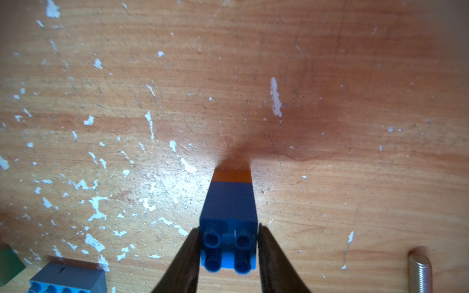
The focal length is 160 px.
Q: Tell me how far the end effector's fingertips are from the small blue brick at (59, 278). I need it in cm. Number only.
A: 21.1
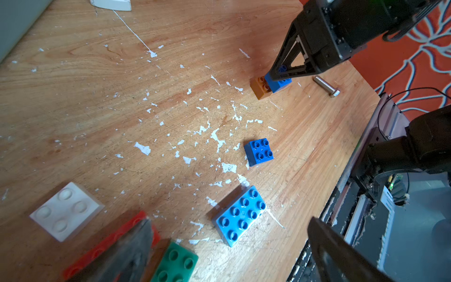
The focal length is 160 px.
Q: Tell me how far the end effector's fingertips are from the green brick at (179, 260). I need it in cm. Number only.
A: 9.3
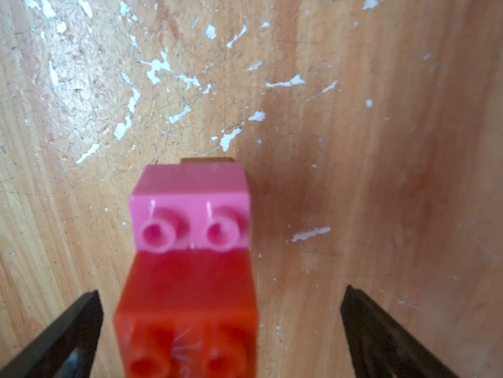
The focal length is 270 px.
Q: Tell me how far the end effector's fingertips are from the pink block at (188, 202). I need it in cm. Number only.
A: 4.7
